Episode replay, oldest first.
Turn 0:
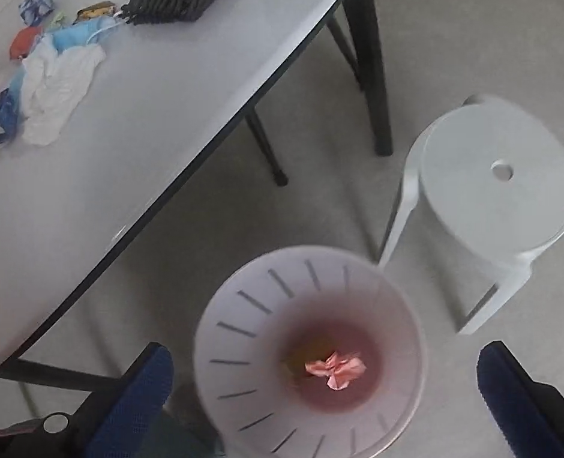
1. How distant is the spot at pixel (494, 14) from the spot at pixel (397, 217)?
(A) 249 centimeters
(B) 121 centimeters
(B)
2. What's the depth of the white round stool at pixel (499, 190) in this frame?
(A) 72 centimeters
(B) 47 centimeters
(B)
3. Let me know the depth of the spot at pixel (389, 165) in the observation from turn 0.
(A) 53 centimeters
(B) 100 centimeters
(B)
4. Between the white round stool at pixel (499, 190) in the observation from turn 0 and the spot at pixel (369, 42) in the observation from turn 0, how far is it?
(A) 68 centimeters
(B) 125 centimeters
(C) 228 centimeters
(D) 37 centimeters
(D)
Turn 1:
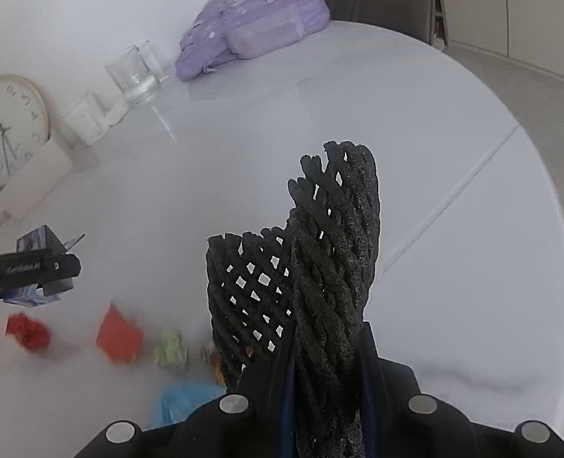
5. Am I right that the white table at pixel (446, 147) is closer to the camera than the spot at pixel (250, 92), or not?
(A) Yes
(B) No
(A)
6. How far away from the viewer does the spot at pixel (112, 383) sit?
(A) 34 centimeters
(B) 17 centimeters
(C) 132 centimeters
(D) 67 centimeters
(A)
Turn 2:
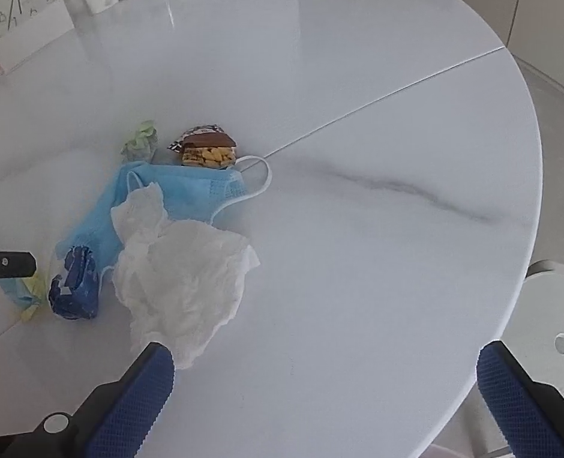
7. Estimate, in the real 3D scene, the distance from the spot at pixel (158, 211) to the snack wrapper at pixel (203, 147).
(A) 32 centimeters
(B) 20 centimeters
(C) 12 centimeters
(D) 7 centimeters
(D)
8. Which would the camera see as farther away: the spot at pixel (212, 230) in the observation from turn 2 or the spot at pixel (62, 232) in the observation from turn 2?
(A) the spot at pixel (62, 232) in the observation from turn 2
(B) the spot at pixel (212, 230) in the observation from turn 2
(A)
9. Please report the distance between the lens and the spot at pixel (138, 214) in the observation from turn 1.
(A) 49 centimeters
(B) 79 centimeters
(A)
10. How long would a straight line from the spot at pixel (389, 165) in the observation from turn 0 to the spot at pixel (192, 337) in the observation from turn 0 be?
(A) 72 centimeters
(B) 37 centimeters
(A)
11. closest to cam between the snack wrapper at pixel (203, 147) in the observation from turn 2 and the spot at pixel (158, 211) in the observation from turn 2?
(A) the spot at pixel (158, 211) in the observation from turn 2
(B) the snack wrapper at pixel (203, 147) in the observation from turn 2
(A)
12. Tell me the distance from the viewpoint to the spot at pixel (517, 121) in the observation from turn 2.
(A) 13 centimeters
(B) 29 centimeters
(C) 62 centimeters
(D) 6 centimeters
(B)
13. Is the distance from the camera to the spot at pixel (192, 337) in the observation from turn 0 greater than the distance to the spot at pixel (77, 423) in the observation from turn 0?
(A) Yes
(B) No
(A)
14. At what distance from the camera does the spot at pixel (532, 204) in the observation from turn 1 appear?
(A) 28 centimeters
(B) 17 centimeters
(A)
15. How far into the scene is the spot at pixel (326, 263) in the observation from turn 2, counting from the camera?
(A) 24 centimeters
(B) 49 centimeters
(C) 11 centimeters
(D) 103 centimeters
(A)
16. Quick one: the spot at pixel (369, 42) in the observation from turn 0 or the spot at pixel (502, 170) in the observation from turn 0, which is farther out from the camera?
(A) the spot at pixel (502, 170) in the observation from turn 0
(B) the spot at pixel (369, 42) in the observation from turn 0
(B)
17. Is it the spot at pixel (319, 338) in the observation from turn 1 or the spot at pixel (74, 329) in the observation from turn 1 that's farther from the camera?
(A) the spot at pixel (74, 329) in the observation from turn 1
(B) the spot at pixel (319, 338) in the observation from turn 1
(A)
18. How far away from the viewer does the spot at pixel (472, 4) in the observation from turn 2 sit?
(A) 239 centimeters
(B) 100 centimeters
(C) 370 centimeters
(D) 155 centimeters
(D)
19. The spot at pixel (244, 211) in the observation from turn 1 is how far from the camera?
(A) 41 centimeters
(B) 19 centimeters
(A)
